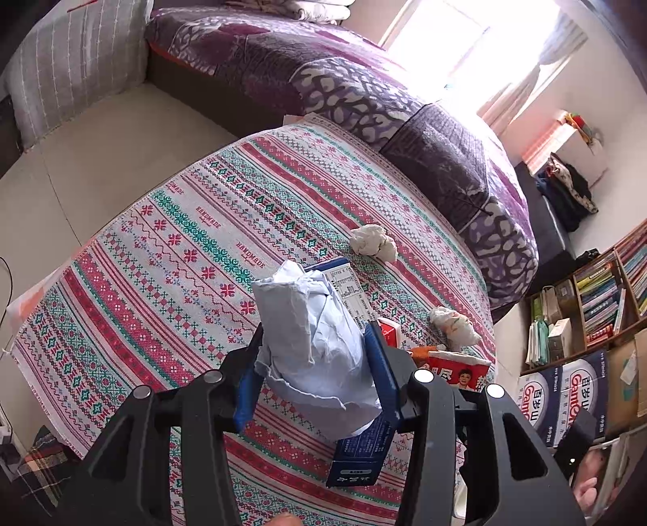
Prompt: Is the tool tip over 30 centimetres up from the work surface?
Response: No.

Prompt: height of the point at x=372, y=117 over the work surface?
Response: 4.0 centimetres.

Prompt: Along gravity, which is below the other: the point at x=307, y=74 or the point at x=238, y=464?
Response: The point at x=238, y=464.

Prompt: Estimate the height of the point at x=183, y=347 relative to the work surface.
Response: 0.0 centimetres.

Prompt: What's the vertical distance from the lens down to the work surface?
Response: 24.8 centimetres.

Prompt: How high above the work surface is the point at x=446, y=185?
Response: 3.1 centimetres.

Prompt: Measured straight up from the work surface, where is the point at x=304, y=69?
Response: 5.1 centimetres.

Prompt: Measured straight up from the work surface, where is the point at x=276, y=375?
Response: 15.1 centimetres.

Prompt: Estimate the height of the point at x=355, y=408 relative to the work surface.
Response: 14.9 centimetres.

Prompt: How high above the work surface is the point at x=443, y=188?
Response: 2.3 centimetres.

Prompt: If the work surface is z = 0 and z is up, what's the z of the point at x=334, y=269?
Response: 2.9 centimetres.

